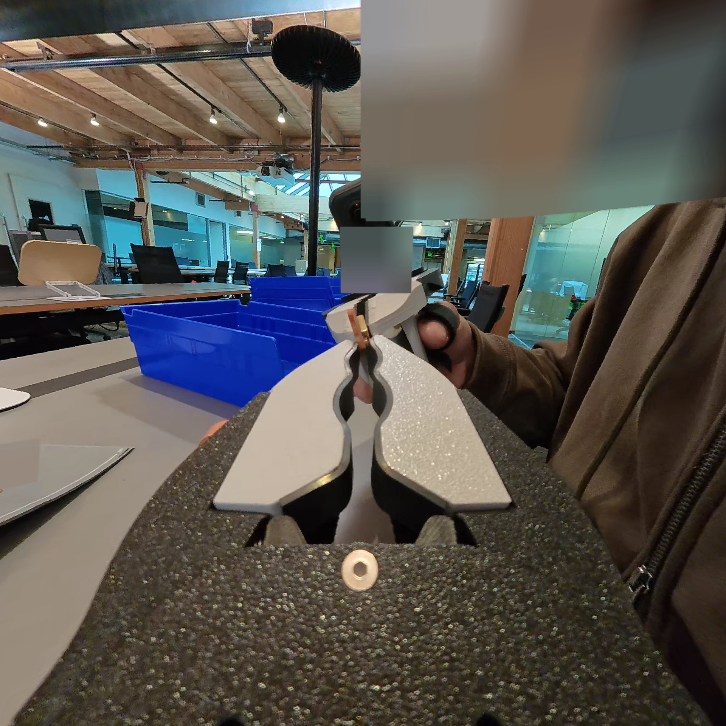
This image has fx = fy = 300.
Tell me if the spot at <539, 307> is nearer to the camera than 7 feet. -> no
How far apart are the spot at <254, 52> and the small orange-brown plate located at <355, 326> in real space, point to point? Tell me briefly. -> Best guess: 14.0 feet.
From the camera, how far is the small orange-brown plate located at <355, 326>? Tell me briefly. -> Around 0.4 feet.
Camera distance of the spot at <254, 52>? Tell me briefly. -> Approximately 9.7 feet.
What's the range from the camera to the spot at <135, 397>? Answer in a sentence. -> That's 1.3 feet.
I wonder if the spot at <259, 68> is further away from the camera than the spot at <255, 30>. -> yes
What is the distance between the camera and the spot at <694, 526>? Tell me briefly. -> Around 0.5 feet.
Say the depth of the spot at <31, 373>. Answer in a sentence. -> The camera is 1.4 feet from the spot at <31, 373>.
